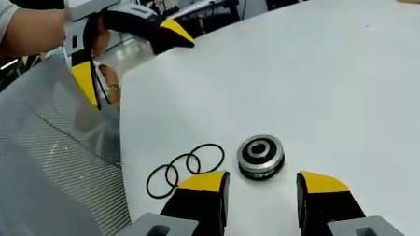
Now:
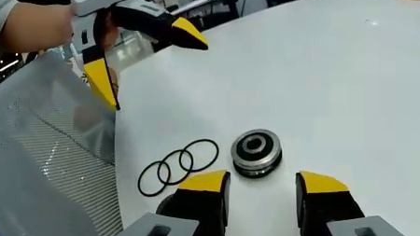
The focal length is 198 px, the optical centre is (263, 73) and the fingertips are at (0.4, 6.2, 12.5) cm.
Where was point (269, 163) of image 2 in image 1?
[272, 167]
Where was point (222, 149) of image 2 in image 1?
[228, 153]
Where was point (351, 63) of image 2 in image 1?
[351, 69]
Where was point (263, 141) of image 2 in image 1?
[267, 146]
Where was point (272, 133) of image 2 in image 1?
[275, 139]
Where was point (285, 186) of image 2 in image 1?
[287, 188]
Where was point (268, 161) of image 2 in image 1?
[271, 165]
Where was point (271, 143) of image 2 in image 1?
[274, 147]
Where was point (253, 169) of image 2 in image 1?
[257, 172]
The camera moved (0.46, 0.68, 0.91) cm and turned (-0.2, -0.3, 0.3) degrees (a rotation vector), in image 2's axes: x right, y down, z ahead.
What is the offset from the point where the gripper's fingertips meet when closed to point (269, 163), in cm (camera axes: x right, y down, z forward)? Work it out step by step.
In image 1: (272, 167)
Lens distortion: small
Without the rotation = (272, 167) rotated by (0.2, 0.3, -0.3) degrees = (274, 166)
Shift in x = 274 - 269 = 5 px, too small to triangulate
Estimated depth: about 14.1 cm
Right of the camera: about 0.5 cm
Down from the camera: about 6.9 cm
From the fingertips = (right, down, depth) - fingertips = (0.5, 6.9, 14.1) - (0.4, 6.2, 12.5) = (0.1, 0.7, 1.6) cm
If I closed now, would that point be between the fingertips? no
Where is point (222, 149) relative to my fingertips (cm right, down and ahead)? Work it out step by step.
In image 1: (228, 153)
Lens distortion: small
Without the rotation = (228, 153) rotated by (0.2, 0.3, -0.3) degrees = (230, 152)
Shift in x = 230 - 222 = 8 px, too small to triangulate
Estimated depth: about 18.1 cm
Right of the camera: about -4.0 cm
Down from the camera: about 7.4 cm
From the fingertips = (right, down, depth) - fingertips = (-4.0, 7.4, 18.1) - (0.4, 6.2, 12.5) = (-4.4, 1.2, 5.6) cm
If I closed now, would that point be between the fingertips? no
